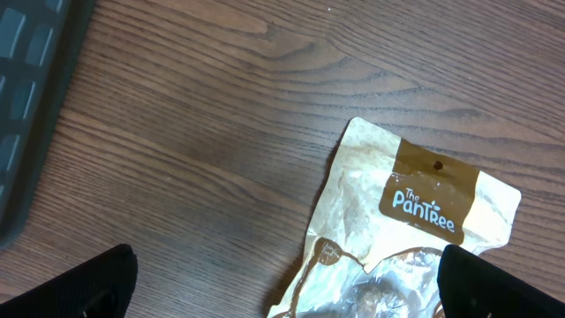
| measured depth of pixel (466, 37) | 229mm. |
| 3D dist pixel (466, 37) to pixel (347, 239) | 188mm. |
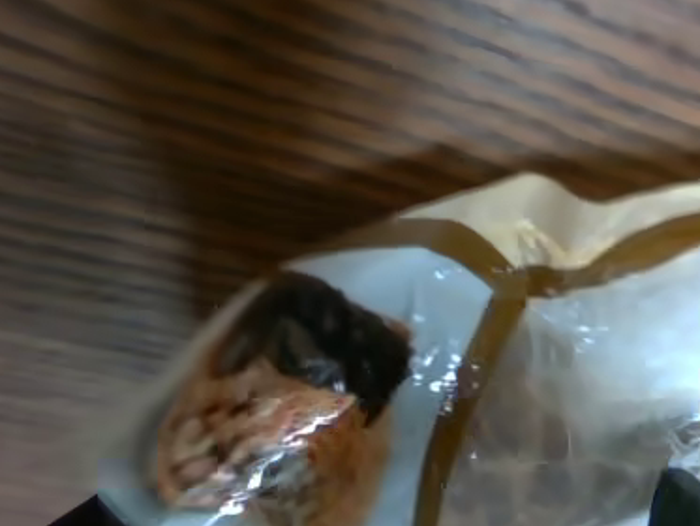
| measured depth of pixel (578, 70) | 85mm. |
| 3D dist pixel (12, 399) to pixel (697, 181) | 119mm. |
